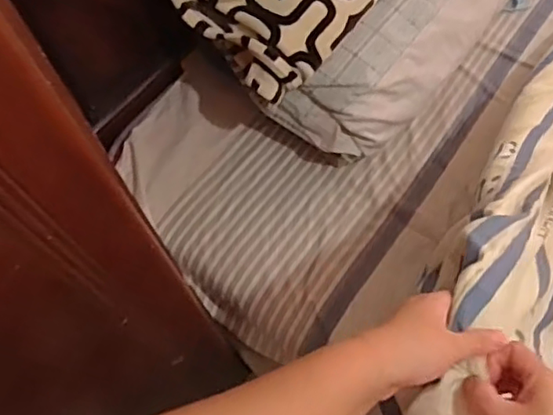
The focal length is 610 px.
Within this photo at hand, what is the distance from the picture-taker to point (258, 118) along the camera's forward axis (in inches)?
46.62

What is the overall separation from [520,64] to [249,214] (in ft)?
2.052

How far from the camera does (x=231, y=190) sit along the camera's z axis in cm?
115.3

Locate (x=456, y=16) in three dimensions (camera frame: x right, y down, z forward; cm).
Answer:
(33.8, -35.9, 107.4)

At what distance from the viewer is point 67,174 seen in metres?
0.438

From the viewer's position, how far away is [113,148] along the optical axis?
1202mm

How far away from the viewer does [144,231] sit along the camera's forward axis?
584 mm

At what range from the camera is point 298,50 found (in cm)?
97.2

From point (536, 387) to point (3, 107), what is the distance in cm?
41.3

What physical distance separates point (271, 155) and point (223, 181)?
0.100 meters

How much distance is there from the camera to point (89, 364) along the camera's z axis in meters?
0.667

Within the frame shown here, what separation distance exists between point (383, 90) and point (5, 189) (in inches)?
29.18

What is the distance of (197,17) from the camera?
1.012m

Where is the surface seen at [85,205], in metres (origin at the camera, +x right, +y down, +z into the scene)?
(-0.138, -0.006, 0.483)

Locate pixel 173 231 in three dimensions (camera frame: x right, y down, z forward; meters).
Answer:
(-0.174, 0.031, 1.135)

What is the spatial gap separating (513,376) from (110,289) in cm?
36.1

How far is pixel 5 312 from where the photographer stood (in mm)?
493
